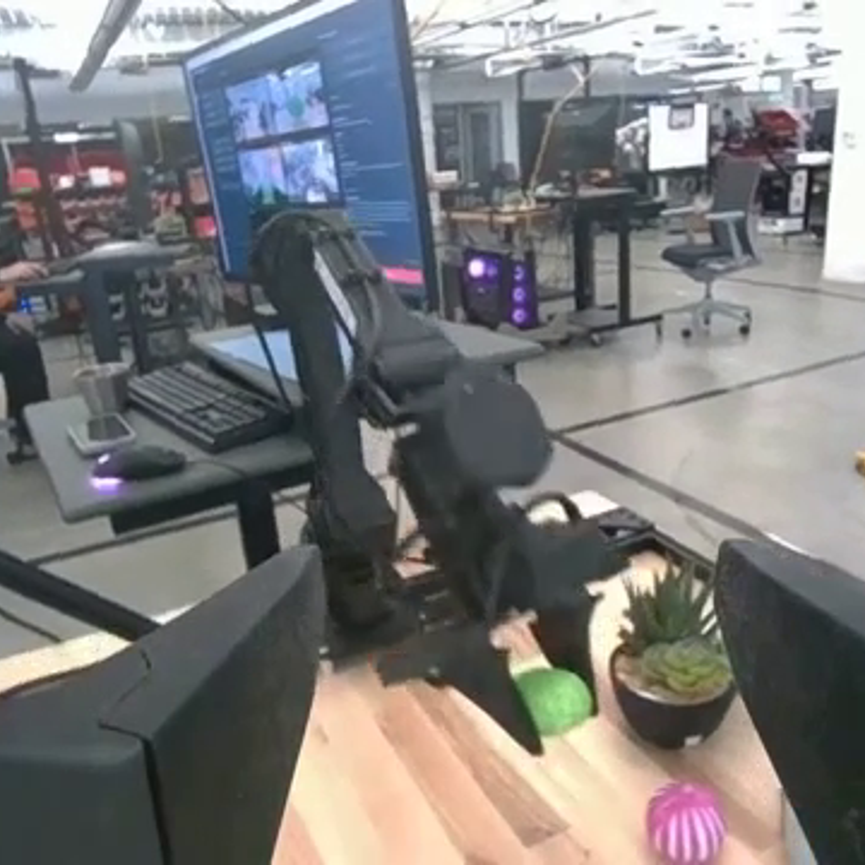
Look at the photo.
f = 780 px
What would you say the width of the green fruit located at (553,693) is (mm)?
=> about 37 millimeters
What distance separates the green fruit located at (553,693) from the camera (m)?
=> about 0.490 meters
